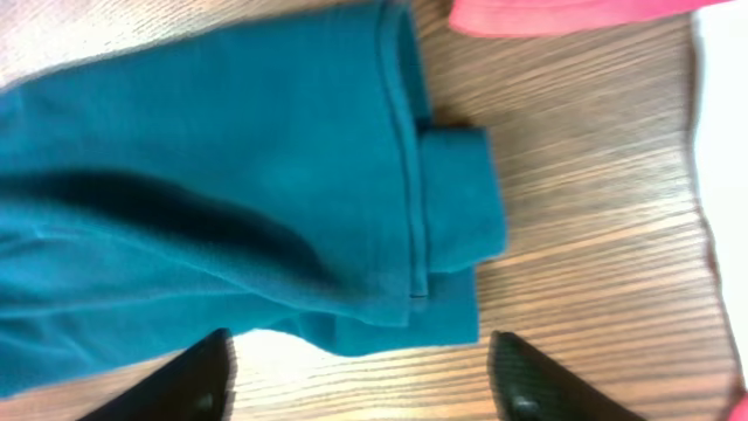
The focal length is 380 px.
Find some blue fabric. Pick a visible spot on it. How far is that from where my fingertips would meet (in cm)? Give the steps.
Where the fingertips would meet: at (369, 348), depth ≈ 9.5 cm
Blue fabric: at (242, 194), depth ≈ 19.9 cm
Forward = object depth - fingertip depth = 19.9 - 9.5 = 10.4 cm
Right of the fingertips ≈ -6.7 cm
Down from the fingertips ≈ -4.3 cm
Total distance = √(forward² + right² + down²) = √(10.4² + (-6.7)² + (-4.3)²) = 13.1 cm
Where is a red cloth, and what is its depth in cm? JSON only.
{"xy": [484, 18], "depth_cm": 14.6}
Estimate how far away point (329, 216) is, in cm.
19.1
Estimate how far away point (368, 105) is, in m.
0.164
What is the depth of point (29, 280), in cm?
26.4
